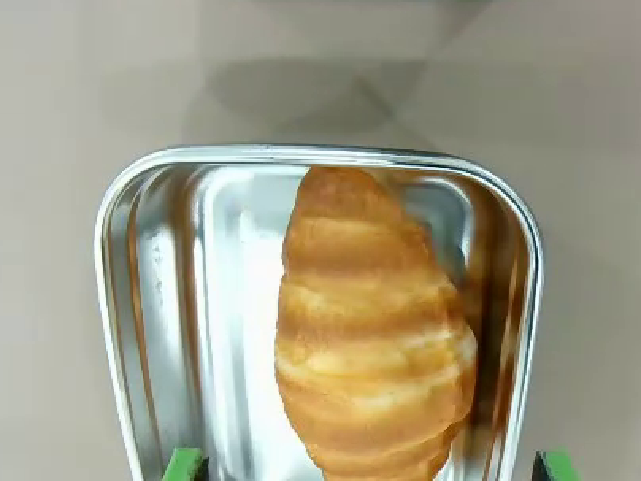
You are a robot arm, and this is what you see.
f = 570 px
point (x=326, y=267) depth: 176 millimetres
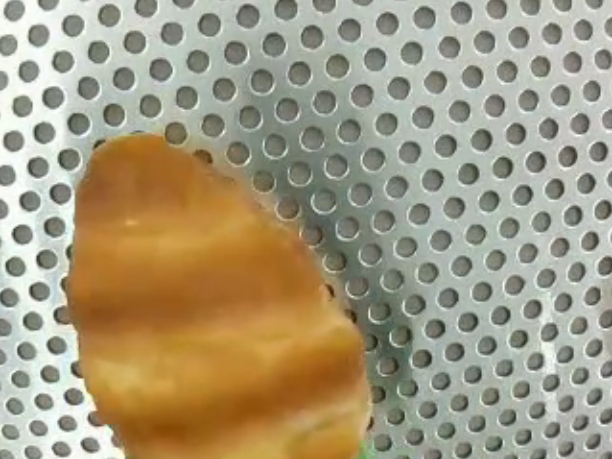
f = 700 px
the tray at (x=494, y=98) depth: 149 millimetres
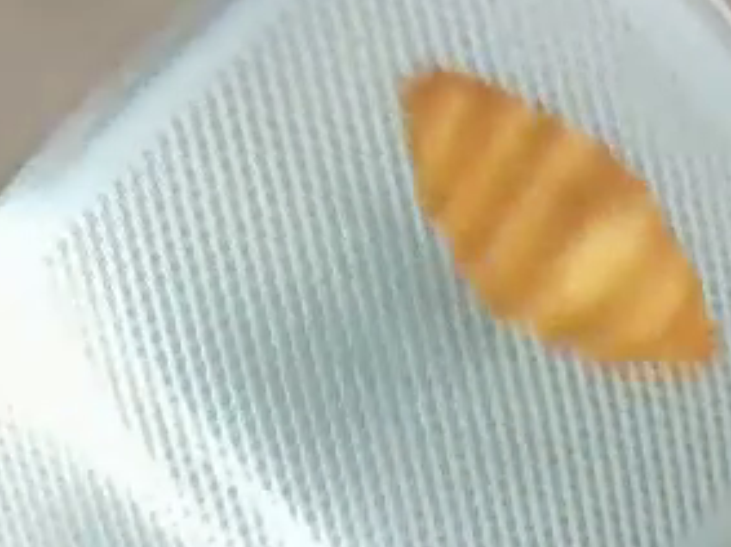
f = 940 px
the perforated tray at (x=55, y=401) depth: 361 millimetres
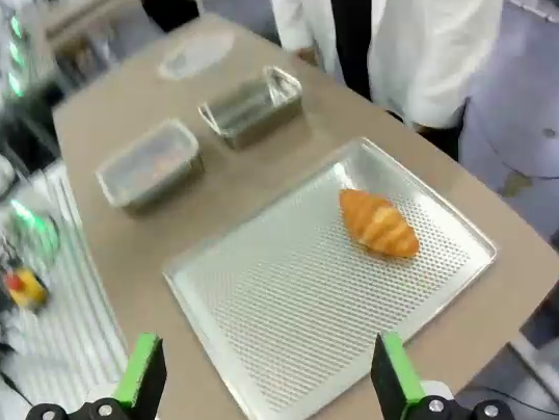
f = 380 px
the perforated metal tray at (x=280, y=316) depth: 500 millimetres
